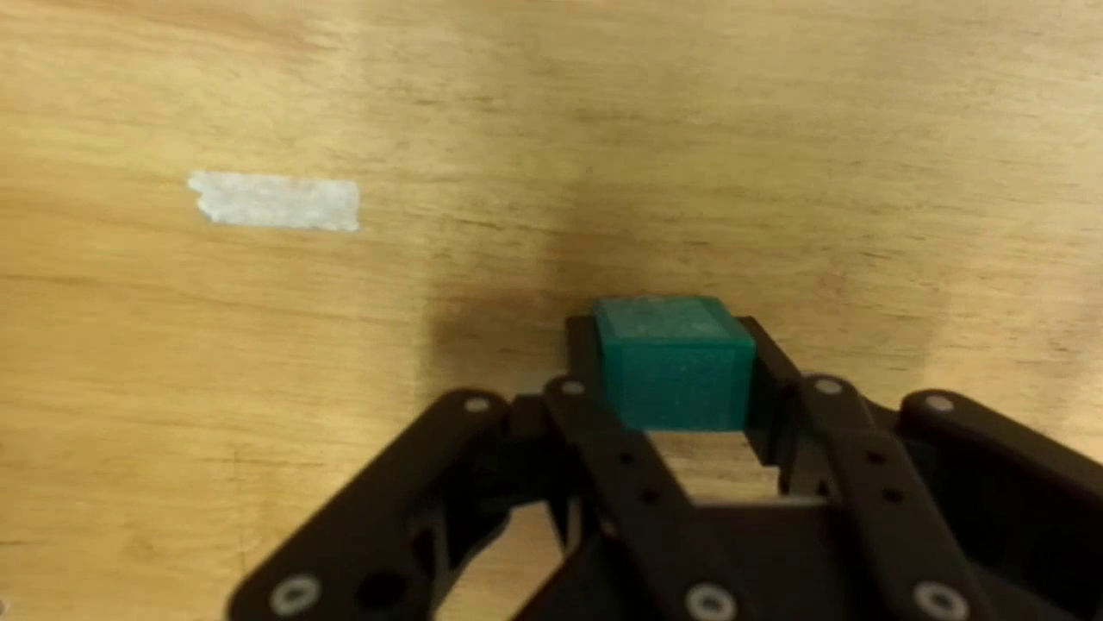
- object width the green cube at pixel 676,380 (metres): 0.03
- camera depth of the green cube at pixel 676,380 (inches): 6
